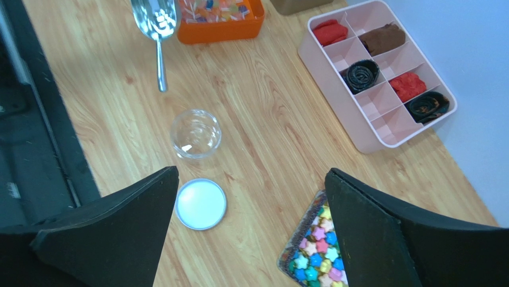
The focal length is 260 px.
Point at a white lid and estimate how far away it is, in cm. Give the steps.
Pixel: (200, 200)
Endpoints: (201, 178), (201, 229)
Apparent size = 229 - 178 = 51 px
Real size ≈ 8.6 cm
Depth = focal length · real size / apparent size = 260 · 8.6 / 51 = 43.8 cm
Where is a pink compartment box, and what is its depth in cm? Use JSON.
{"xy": [370, 130], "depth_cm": 48.2}
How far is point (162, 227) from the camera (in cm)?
12.3
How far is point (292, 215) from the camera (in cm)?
47.6
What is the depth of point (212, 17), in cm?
57.0
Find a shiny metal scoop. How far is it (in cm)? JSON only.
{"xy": [156, 13], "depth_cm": 29.3}
